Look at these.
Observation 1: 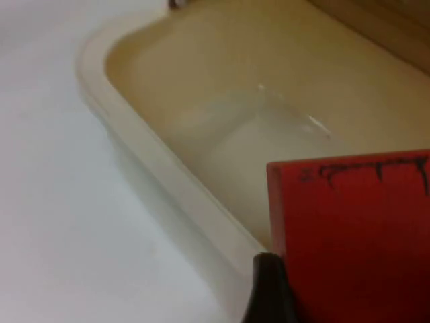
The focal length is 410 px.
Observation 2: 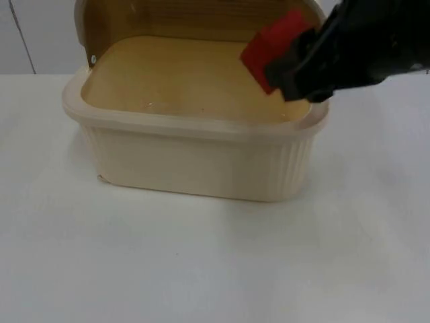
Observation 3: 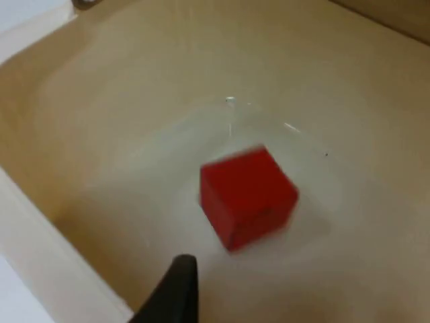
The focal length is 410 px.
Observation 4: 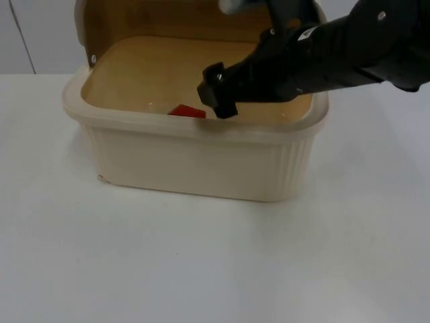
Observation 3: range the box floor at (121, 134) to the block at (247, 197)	12 centimetres
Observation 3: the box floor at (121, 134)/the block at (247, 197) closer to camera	The block
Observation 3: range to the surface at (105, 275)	28 centimetres
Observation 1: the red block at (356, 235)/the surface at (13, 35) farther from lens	The surface at (13, 35)
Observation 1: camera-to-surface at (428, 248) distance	10 centimetres
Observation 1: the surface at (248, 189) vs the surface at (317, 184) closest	The surface at (317, 184)
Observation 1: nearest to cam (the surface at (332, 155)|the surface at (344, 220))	The surface at (344, 220)
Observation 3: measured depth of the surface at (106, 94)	28 centimetres
